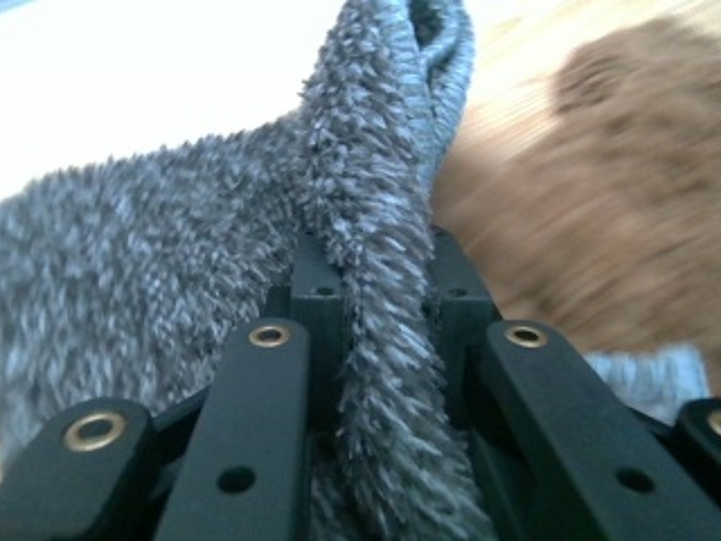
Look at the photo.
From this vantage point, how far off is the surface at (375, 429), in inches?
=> 3.1 in
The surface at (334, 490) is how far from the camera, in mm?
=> 85 mm
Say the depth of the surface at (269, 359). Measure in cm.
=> 7.2 cm
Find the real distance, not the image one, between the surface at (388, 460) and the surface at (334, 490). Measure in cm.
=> 1.5 cm
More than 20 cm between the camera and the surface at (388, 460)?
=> No
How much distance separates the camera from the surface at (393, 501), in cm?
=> 7.6 cm
